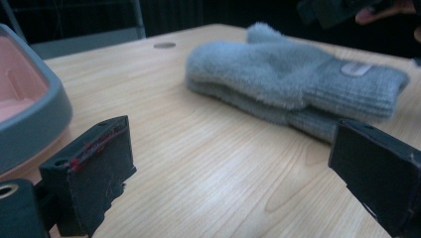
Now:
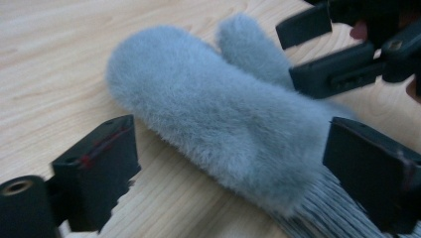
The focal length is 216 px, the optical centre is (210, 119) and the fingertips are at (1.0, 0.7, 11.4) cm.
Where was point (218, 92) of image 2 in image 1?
[252, 48]
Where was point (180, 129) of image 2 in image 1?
[231, 69]
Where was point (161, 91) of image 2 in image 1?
[219, 56]
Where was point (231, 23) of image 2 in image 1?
[253, 28]
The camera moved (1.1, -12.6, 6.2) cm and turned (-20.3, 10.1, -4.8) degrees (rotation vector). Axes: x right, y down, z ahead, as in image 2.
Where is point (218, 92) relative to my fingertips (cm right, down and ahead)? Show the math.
Same point in image 1: (252, 48)
Lens distortion: small
With the camera's turn undone = (252, 48) rotated by (20.3, -10.1, 4.8) degrees = (228, -46)
Shift in y = -46 - 92 = -138 px
Pixels from centre = -46 - 119 = -165 px
Depth = (focal length * move down - pixels from centre * move ahead) / shift = (216 * (-12.6) - (-165) * 6.2) / (-138) = (-2721.6 - (-1023)) / (-138) = -1698.6 / (-138) = 12.3 cm
Right of the camera = (x - centre x) * depth / focal length = (218 - 210) * 12.3 / 216 = 0.5 cm
Down from the camera = (y - centre y) * depth / focal length = (92 - 119) * 12.3 / 216 = -1.5 cm
From the fingertips = (right, down, depth) - fingertips = (0.5, -1.5, 12.3) - (1.0, 0.7, 11.4) = (-0.5, -2.2, 0.9) cm
Between the fingers? no
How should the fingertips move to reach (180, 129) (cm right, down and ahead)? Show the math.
Same point in image 1: (231, 69)
Lens distortion: small
With the camera's turn undone = (231, 69) rotated by (20.3, -10.1, 4.8) degrees = (201, -22)
Shift in y = -22 - 129 = -151 px
Pixels from centre = -22 - 119 = -141 px
Depth = (focal length * move down - pixels from centre * move ahead) / shift = (216 * (-12.6) - (-141) * 6.2) / (-151) = (-2721.6 - (-874.2)) / (-151) = -1847.4 / (-151) = 12.2 cm
Right of the camera = (x - centre x) * depth / focal length = (180 - 210) * 12.2 / 216 = -1.7 cm
Down from the camera = (y - centre y) * depth / focal length = (129 - 119) * 12.2 / 216 = 0.6 cm
From the fingertips = (right, down, depth) - fingertips = (-1.7, 0.6, 12.2) - (1.0, 0.7, 11.4) = (-2.7, -0.1, 0.8) cm
Between the fingers? maybe
